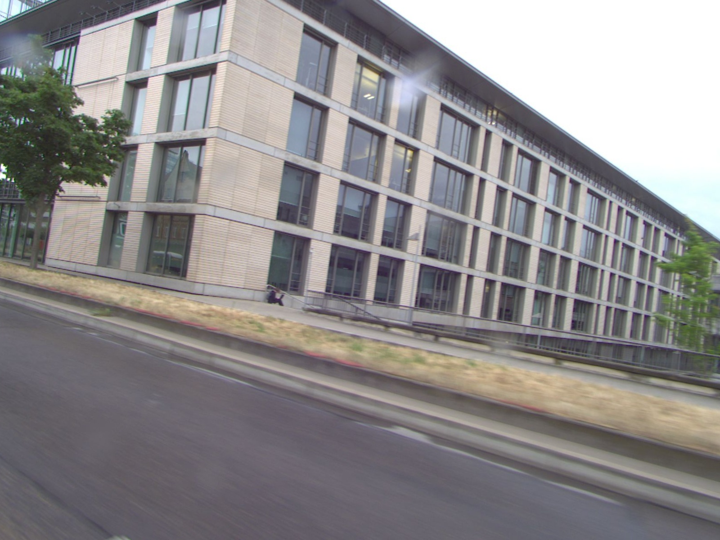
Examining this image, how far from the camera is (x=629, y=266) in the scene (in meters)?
53.5

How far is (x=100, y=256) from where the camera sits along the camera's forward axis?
2562cm

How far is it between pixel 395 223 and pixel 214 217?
12447 millimetres

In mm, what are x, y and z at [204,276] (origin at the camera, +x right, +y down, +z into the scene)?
(-7517, 311, 21457)

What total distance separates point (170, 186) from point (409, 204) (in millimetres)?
14661

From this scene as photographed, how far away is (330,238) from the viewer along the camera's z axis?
25.9m

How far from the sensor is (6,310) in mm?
9513

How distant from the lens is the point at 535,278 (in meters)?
39.8

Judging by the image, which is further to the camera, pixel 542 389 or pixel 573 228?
pixel 573 228

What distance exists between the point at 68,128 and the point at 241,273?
9.25 meters

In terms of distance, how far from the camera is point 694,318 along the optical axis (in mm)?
16647

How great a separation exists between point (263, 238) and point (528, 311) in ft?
85.7

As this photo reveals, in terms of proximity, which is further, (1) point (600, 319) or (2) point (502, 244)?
(1) point (600, 319)

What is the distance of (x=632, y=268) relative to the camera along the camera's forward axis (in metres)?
53.3

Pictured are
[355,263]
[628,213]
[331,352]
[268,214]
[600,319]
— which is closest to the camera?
[331,352]

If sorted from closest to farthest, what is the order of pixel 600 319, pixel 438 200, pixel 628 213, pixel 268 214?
pixel 268 214, pixel 438 200, pixel 600 319, pixel 628 213

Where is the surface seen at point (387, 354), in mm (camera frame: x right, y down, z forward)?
(573, 1712, 9280)

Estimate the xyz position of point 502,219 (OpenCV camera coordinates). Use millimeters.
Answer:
(11713, -3989, 36711)

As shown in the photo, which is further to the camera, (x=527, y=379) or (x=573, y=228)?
(x=573, y=228)

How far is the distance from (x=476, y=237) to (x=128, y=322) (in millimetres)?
29756

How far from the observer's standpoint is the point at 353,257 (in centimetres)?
2941

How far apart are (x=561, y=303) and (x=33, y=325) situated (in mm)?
44393

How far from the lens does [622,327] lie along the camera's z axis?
53171 mm
